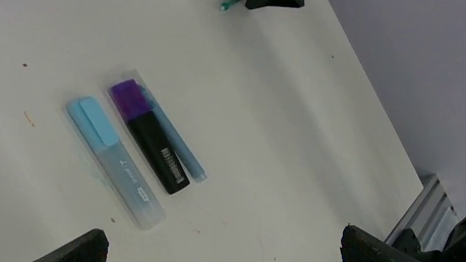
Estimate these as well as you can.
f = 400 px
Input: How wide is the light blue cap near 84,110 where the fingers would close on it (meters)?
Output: 0.023 meters
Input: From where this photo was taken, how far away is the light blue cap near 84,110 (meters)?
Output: 0.311 meters
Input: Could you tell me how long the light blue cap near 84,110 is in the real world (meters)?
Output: 0.045 meters
